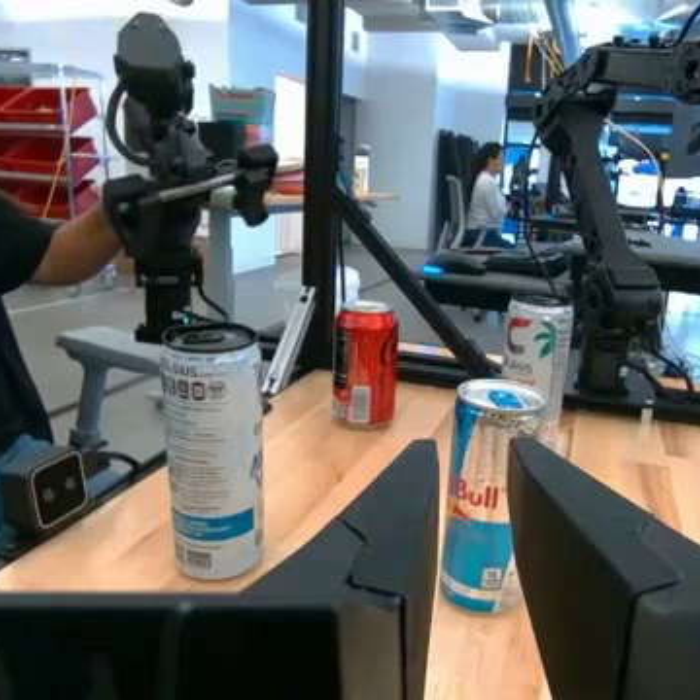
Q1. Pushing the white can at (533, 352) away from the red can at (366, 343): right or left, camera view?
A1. right

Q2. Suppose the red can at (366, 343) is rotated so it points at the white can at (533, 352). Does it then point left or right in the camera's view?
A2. right

